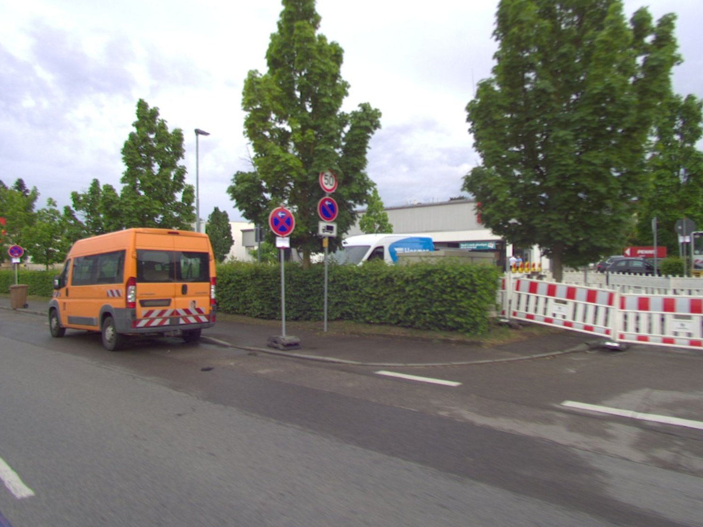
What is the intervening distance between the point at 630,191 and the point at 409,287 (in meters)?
5.00

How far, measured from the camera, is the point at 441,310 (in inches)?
401

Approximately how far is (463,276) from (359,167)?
14.7 ft

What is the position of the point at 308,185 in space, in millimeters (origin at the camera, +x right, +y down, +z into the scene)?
(-1237, -2176, 13659)

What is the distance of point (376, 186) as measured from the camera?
499 inches

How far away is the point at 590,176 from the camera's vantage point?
9943 mm

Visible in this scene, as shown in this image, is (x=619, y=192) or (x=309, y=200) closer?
(x=619, y=192)

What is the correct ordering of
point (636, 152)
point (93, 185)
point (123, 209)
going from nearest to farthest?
point (636, 152), point (123, 209), point (93, 185)

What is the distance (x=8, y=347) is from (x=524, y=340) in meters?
11.5

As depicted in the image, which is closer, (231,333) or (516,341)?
(516,341)

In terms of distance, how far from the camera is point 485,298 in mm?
9795

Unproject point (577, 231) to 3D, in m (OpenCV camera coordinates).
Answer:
(4.96, -0.67, 10.51)

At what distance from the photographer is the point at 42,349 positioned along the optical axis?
10.6 metres

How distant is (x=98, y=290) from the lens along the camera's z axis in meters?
10.1

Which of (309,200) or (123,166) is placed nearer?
(309,200)

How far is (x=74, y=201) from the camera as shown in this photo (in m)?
24.0

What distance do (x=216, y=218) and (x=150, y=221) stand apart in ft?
174

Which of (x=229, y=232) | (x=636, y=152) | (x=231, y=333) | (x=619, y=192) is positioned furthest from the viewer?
(x=229, y=232)

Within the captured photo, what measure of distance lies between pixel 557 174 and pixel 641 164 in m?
2.01

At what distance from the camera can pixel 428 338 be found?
10.3 metres

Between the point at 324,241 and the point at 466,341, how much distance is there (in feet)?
19.3

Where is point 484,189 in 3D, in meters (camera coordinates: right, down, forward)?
(3.24, -1.76, 11.57)

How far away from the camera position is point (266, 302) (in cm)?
1397
